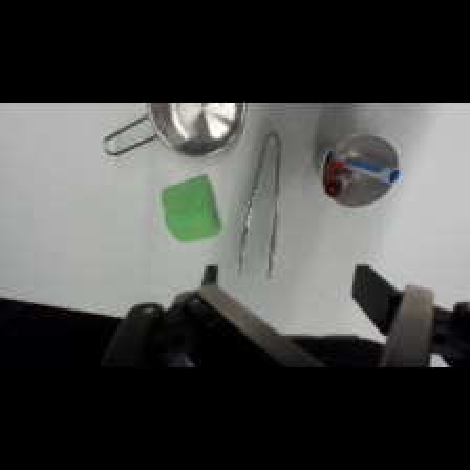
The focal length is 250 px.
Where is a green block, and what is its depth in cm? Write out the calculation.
Pixel: (191, 208)
Edge pixels: (183, 182), (196, 239)
Size in the image = √((196 - 183)² + (239 - 182)²) = 58 px
Physical size ≈ 10.0 cm
Distance = focal length · physical size / size in the image = 250 · 10.0 / 58 = 43.1 cm
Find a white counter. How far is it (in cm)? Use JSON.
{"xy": [74, 221], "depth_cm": 47.4}
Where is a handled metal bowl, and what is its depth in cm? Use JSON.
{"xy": [196, 124], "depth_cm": 39.5}
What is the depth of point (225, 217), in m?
0.45
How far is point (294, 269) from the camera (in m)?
0.48
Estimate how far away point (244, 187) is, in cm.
43.1
